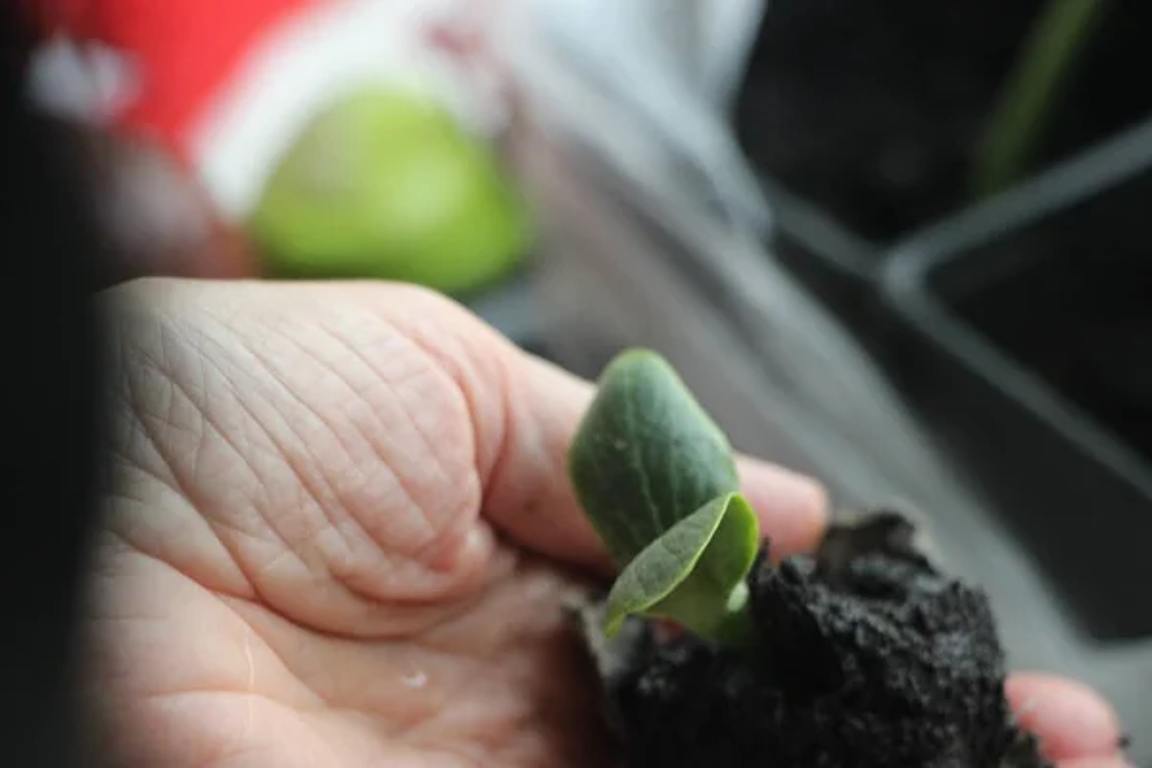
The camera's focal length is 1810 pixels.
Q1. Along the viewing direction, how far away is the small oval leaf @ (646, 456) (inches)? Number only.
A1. 11.1

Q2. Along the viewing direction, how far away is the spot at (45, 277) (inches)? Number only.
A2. 7.5

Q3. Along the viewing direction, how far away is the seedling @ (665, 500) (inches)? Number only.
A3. 11.2

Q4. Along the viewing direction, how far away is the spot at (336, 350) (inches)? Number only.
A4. 10.9

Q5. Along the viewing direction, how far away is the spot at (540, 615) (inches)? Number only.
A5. 12.5

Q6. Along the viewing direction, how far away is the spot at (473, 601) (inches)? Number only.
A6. 12.2

